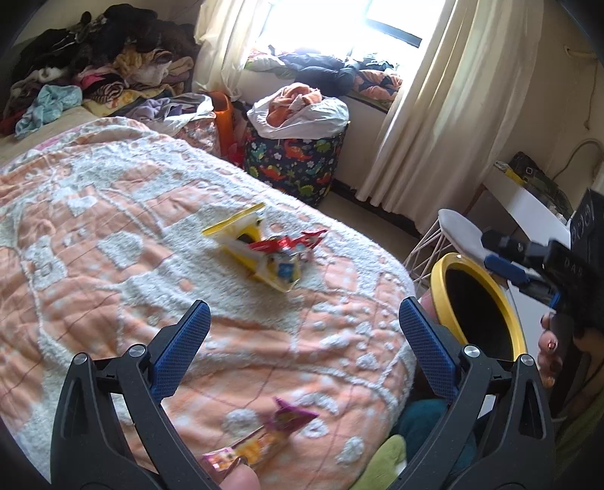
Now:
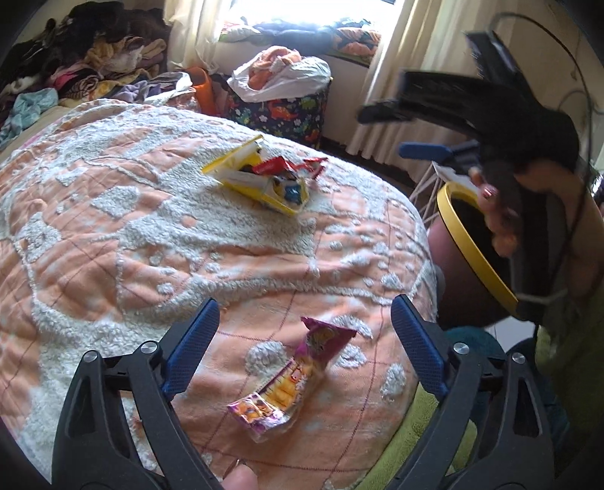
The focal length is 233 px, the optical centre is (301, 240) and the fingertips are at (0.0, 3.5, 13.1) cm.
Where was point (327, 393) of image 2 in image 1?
[288, 455]
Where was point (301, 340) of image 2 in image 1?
[272, 412]
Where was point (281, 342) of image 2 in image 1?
[255, 410]
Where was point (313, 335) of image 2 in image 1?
[279, 414]
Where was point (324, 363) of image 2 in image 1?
[288, 433]
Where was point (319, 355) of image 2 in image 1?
[284, 428]
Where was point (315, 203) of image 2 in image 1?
[307, 278]
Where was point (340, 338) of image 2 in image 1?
[303, 418]
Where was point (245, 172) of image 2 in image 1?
[244, 242]
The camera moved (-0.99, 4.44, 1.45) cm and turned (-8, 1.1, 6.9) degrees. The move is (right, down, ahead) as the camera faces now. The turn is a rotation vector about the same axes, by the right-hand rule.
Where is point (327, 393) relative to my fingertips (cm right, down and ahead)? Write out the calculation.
In image 1: (288, 455)
Lens distortion: noticeable, but triangulation still works here
Corrected for the turn = (288, 455) rotated by (8, -1.1, -6.9) degrees = (306, 402)
Parallax in x = 306 - 327 = -21 px
Pixels from centre = 306 - 301 = 5 px
Depth = (focal length · move right - pixels from centre · move ahead) / parallax = (233 · (-0.99) - 5 · 1.45) / (-21) = (-230.67 - 7.25) / (-21) = -237.92 / (-21) = 11.3 cm
Right of the camera ≈ 1.5 cm
Down from the camera ≈ 8.9 cm
From the fingertips = (right, down, depth) - fingertips = (1.5, 8.9, 11.3) - (0.0, 3.5, 13.1) = (1.5, 5.4, -1.8) cm
Between the fingers? no
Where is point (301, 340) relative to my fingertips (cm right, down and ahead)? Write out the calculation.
In image 1: (272, 412)
Lens distortion: too large to triangulate
Depth by eye ≈ 14.0 cm
Right of the camera ≈ 0.0 cm
Down from the camera ≈ 6.5 cm
From the fingertips = (right, down, depth) - fingertips = (0.0, 6.5, 14.0) - (0.0, 3.5, 13.1) = (0.0, 3.0, 0.9) cm
Between the fingers? no
